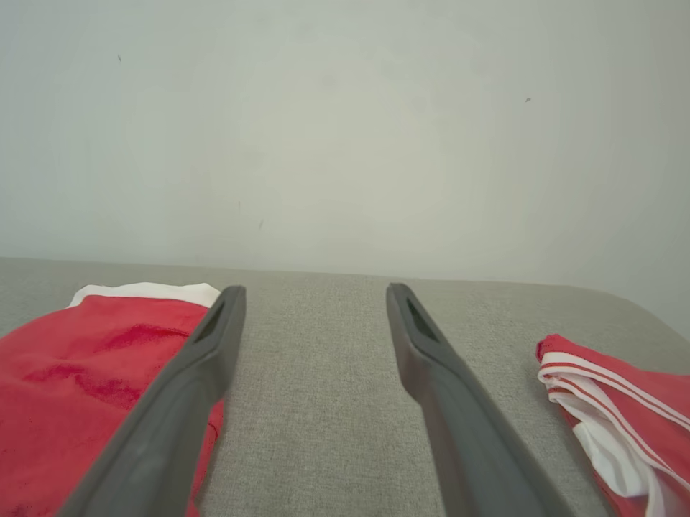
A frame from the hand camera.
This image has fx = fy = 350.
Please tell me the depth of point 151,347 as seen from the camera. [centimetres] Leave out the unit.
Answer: 20.7
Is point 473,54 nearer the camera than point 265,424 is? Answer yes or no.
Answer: No
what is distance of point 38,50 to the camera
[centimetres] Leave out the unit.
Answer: 47.9
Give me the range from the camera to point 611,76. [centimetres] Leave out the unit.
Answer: 48.9
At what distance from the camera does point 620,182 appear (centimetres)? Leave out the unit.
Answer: 54.6
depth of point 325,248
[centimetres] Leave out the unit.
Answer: 60.1
